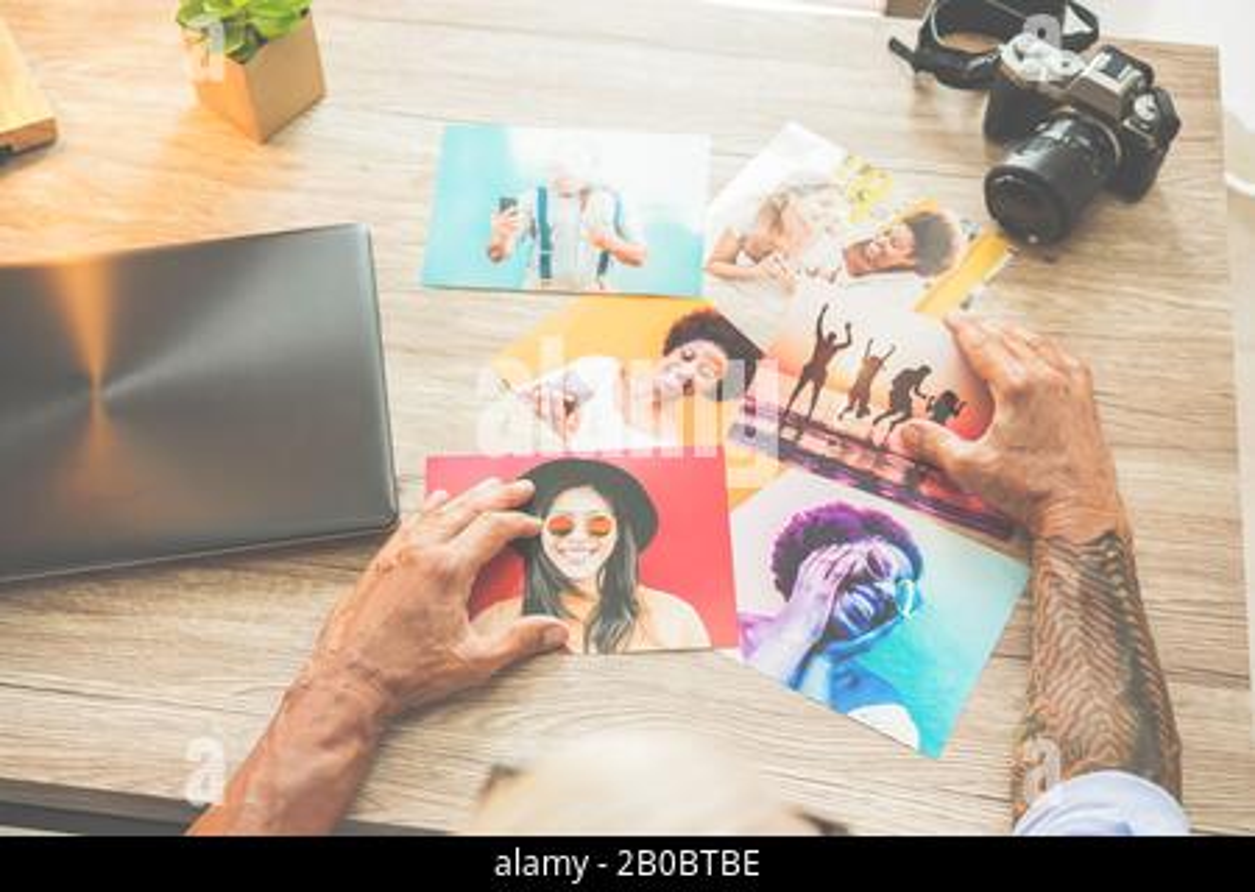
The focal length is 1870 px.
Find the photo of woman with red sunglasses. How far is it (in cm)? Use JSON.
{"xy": [595, 564], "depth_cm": 92.4}
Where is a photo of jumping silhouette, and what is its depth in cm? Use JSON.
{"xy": [865, 402], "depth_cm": 97.3}
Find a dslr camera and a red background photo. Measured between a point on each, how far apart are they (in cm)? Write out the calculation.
Dslr camera: pixel (1072, 135), depth: about 101.1 cm
Red background photo: pixel (667, 553), depth: about 92.7 cm
Difference in the image plane: about 31.2 cm
Depth difference = 101.1 - 92.7 = 8.4 cm
Total distance = sqrt(difference in the image plane^2 + depth difference^2) = sqrt(31.2^2 + 8.4^2) = 32.3 cm
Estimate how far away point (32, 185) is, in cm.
105.3
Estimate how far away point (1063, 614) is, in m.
0.900
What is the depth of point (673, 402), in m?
0.974
